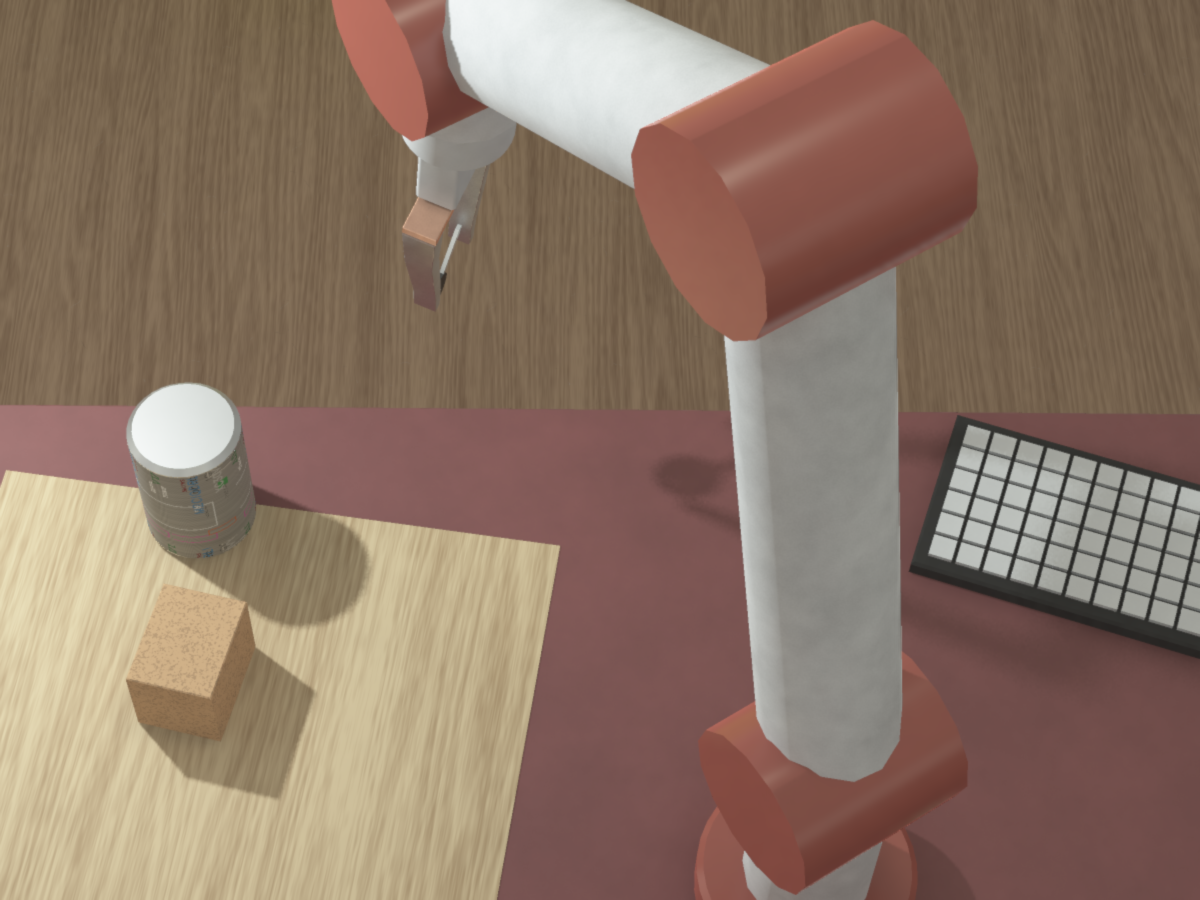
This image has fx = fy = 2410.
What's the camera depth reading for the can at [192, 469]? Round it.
1.5 m
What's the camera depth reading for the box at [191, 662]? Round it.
1.5 m
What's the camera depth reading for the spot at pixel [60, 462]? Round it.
1.7 m
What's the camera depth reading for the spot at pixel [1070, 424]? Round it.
1.7 m
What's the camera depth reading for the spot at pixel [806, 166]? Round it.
1.0 m
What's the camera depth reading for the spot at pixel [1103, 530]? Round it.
1.6 m
